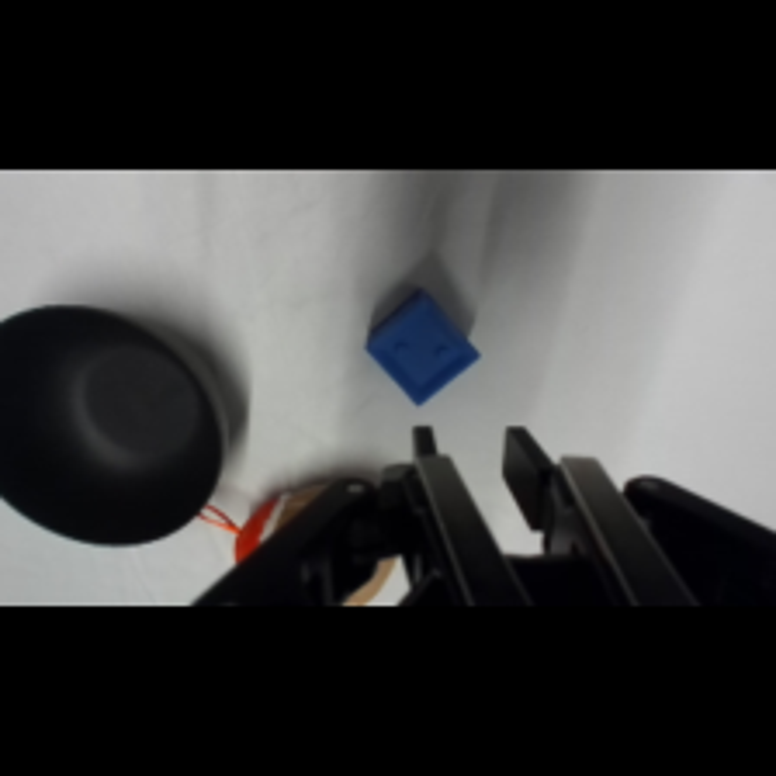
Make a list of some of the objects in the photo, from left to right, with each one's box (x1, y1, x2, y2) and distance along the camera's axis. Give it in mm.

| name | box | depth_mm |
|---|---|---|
| black bowl | [0, 308, 225, 547] | 346 |
| blue cube | [367, 291, 478, 405] | 275 |

